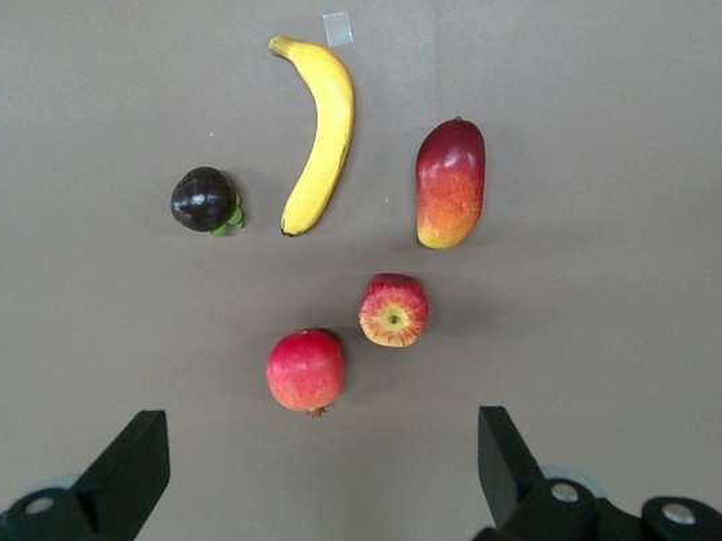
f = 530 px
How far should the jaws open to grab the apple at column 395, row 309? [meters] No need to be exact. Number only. 0.06
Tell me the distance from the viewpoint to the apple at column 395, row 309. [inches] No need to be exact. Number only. 19
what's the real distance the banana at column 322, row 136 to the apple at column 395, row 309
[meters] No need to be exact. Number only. 0.17
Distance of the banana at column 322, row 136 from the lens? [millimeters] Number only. 485
